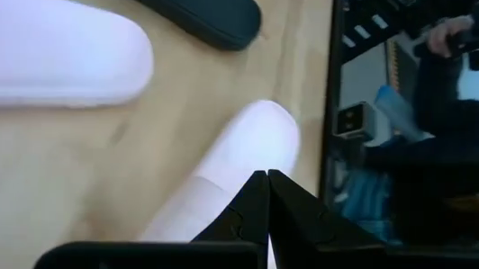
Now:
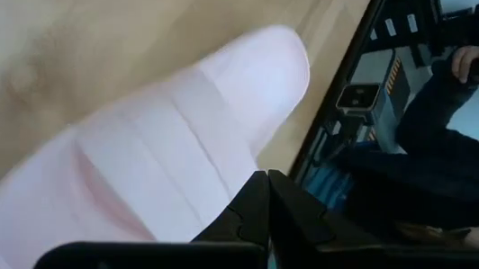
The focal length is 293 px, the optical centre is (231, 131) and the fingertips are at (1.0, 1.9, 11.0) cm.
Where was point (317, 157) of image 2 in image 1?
[339, 181]
